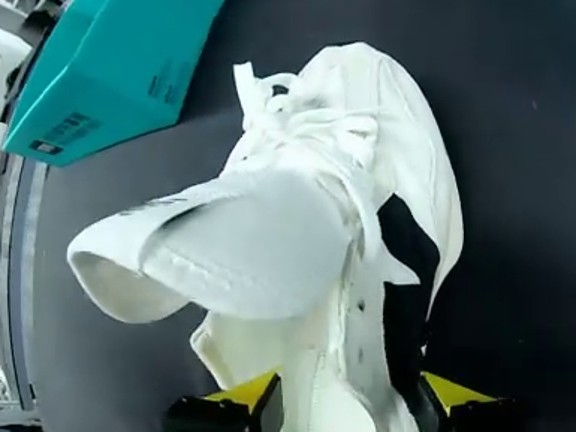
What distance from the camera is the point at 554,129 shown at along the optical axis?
0.487 ft

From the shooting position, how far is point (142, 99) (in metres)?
0.26

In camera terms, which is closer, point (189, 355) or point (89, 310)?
point (189, 355)

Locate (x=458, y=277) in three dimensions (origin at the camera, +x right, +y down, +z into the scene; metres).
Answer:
(0.100, 0.035, 0.164)

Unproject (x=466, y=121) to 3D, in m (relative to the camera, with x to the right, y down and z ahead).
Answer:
(0.114, -0.067, 0.178)

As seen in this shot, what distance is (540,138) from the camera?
15.2 cm

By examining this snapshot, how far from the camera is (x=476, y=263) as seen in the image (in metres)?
0.16

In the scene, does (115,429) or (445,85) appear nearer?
(445,85)

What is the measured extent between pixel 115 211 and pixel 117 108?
4.91 inches

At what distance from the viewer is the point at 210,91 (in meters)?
0.29

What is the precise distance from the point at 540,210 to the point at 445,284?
0.259 feet

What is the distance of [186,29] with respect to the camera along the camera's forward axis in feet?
0.95

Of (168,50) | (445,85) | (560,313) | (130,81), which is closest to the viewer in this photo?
(560,313)

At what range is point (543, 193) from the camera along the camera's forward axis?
147 millimetres

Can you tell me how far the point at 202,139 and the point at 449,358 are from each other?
10.58 inches

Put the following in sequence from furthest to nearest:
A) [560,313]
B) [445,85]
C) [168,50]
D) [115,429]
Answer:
[115,429] → [168,50] → [445,85] → [560,313]

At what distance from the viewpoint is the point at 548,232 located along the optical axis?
0.464ft

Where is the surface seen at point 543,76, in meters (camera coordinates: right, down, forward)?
(0.175, -0.112, 0.156)

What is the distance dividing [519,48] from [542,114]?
0.204 ft

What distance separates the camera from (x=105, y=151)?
38.3 centimetres

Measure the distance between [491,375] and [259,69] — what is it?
0.30 metres

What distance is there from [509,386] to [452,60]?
23.0 centimetres
